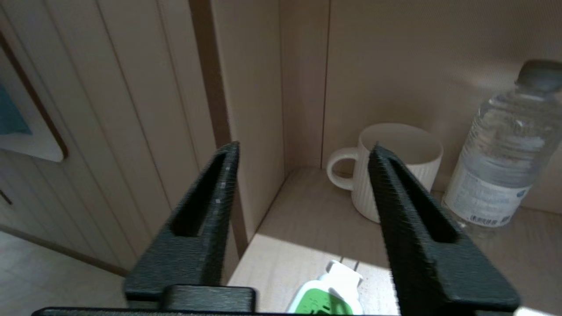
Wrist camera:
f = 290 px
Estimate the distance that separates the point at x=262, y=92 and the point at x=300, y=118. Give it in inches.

It comes to 4.6 in.

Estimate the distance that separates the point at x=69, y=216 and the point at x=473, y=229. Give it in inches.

It comes to 49.4 in.

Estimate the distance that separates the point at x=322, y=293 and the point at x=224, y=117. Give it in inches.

It comes to 6.1 in.

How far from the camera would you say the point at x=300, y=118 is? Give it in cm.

Maybe 39.9 cm.

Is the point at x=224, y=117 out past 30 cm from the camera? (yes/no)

No

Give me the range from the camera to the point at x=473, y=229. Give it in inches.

Close to 12.7 in.

